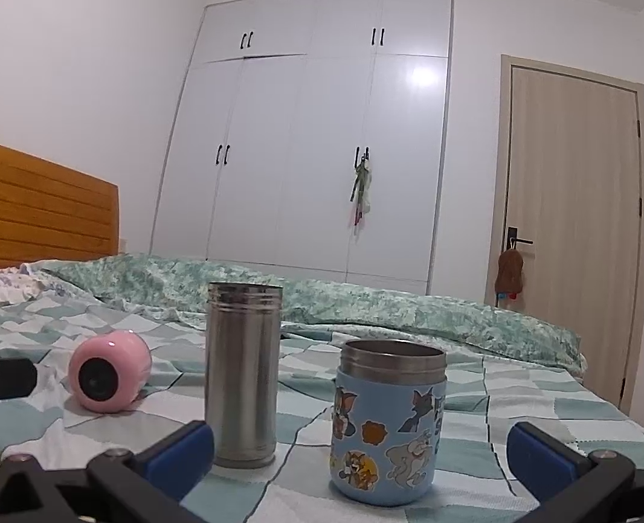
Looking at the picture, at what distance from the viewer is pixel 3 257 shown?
1.58 meters

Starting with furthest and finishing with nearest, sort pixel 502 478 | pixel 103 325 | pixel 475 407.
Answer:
pixel 103 325 > pixel 475 407 > pixel 502 478

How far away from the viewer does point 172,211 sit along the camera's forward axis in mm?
2807

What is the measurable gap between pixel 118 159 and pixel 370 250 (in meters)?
1.57

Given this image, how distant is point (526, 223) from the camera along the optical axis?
7.362 ft

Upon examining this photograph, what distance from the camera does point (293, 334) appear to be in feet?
3.80

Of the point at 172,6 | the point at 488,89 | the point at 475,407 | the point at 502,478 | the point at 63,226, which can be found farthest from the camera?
the point at 172,6

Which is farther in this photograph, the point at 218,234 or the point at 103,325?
the point at 218,234

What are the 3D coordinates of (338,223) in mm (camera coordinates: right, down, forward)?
(91, -214, 2505)

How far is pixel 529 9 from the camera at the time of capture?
235.3cm

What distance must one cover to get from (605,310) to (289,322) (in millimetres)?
1849

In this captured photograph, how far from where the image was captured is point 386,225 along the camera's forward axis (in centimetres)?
243.6

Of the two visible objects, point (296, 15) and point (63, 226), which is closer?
point (63, 226)

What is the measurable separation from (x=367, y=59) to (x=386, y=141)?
58.3 cm

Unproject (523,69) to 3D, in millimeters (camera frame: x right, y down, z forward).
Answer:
(1161, -1193, 2324)

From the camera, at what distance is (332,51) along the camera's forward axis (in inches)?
103.73

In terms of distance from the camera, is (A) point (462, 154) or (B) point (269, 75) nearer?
(A) point (462, 154)

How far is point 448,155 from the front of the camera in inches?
94.15

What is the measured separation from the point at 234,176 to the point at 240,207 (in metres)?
0.21

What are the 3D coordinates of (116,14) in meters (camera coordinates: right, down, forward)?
(-1.204, -1.453, 2.111)

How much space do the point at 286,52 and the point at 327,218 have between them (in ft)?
3.89

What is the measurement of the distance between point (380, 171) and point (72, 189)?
65.33 inches

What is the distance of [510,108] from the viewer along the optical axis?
2.32 metres
